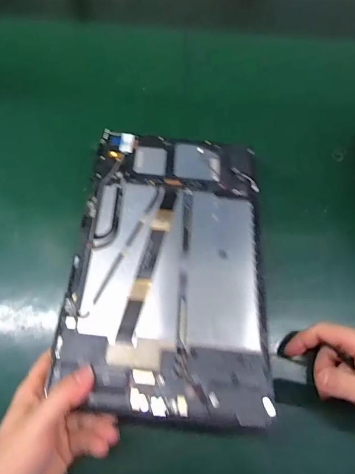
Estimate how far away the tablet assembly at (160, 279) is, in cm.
29.6
